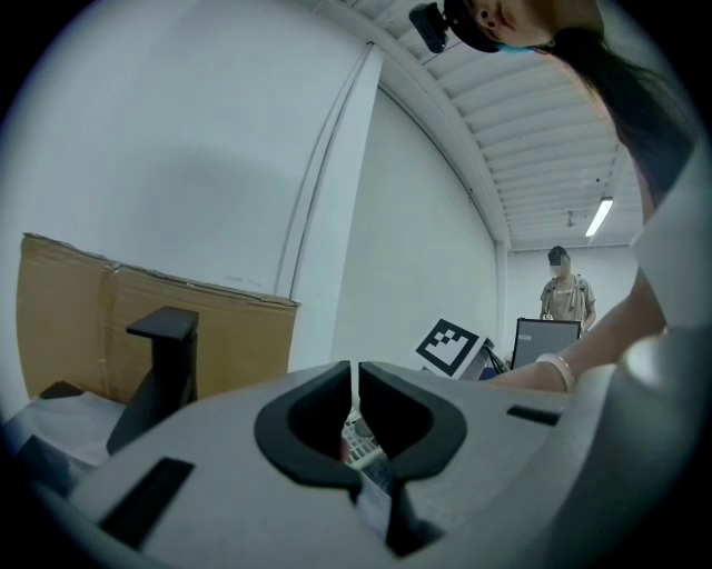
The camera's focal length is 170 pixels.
- Straight-line distance, the point at column 394, row 382 to the point at column 495, row 309? (in cm) Number only.
= 394
- The point at column 376, row 159 — depth? (in cm) Number only.
= 78
- Please tell me the depth of the point at column 495, row 309 as seen from the camera. (in cm) Number only.
= 280
- the point at column 394, row 382 further than 11cm from cam
Write 1 for yes and 0 for no.
= 0
- Estimate how far the point at column 486, row 282 lies from the point at column 504, row 205 in the physical scene. (in cm) Number only.
= 167
